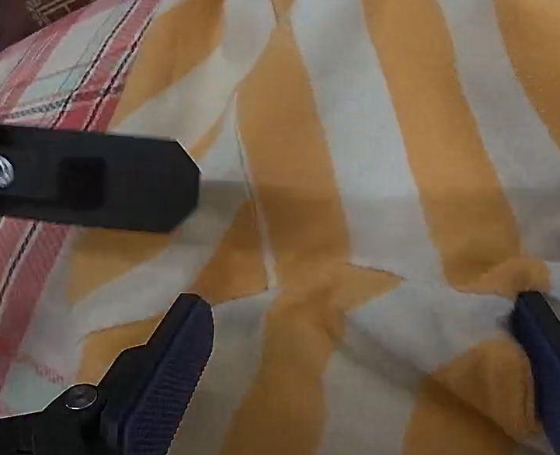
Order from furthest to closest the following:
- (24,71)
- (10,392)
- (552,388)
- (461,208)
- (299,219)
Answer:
(24,71), (10,392), (299,219), (461,208), (552,388)

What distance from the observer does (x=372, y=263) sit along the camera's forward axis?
111mm

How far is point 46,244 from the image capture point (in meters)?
0.23

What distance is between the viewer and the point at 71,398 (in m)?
0.08

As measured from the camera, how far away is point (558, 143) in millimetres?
86

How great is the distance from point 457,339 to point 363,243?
0.03 m

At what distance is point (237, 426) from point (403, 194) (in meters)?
0.07

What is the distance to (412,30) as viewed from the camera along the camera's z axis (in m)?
0.10

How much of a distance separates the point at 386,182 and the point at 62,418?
8.3cm

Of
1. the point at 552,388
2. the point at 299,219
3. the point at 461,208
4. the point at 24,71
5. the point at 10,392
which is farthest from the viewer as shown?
the point at 24,71

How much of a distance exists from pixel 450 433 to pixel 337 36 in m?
0.10

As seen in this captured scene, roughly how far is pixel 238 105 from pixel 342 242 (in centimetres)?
4.6

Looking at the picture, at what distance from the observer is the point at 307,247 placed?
4.76 inches

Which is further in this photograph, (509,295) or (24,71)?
(24,71)

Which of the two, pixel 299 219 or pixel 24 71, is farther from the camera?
pixel 24 71

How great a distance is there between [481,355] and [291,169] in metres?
0.06

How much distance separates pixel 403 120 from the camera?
0.10 metres

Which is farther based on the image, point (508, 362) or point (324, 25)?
point (324, 25)

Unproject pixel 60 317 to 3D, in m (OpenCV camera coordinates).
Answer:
(-0.098, 0.042, 0.197)

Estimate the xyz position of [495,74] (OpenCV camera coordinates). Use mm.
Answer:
(46, -33, 93)

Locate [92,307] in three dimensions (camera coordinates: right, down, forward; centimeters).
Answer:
(-6.5, 2.8, 15.5)

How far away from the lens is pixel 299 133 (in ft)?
0.39

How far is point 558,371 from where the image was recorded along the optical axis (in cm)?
7.5
